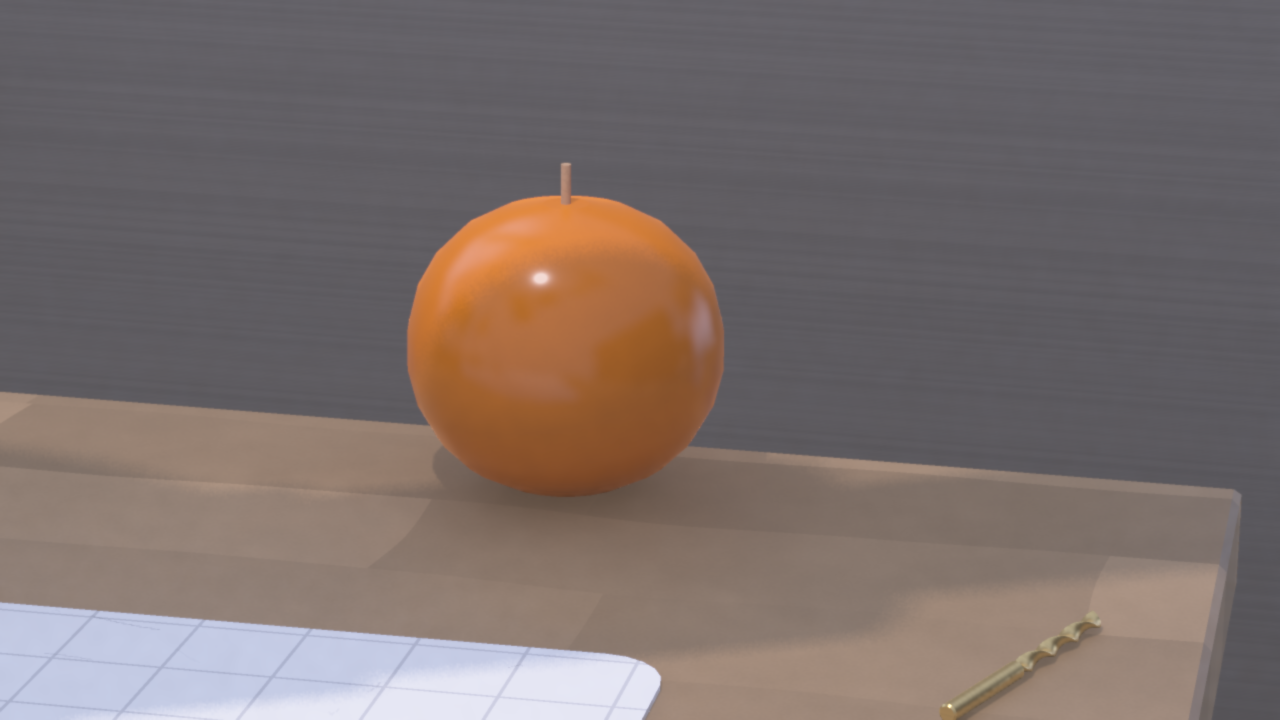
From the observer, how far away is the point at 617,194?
108.9 cm

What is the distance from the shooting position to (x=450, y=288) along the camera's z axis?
86.5cm

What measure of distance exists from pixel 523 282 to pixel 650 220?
4.5cm

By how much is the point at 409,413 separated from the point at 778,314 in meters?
0.128

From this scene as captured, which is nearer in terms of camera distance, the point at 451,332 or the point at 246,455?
the point at 451,332

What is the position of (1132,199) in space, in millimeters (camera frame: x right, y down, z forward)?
(149, -49, 1053)

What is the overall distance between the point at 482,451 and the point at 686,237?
23.6cm

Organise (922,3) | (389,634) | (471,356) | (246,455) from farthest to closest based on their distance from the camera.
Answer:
(922,3), (246,455), (471,356), (389,634)

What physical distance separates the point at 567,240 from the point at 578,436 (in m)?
0.049

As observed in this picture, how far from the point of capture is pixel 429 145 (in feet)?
3.604

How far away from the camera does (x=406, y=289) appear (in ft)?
3.656

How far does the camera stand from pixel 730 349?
109.6cm

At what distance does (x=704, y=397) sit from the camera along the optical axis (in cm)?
87.5

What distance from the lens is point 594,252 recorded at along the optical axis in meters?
0.858

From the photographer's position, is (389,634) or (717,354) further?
(717,354)

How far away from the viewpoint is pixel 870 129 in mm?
1065

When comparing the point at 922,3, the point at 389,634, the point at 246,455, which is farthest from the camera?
the point at 922,3

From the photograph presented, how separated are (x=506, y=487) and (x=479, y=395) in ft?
0.155

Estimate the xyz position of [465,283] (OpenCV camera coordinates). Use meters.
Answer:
(-0.043, -0.019, 0.861)

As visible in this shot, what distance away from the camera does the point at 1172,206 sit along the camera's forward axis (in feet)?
3.448

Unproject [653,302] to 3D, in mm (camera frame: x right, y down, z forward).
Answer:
(3, -14, 858)

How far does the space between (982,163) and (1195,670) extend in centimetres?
30.8
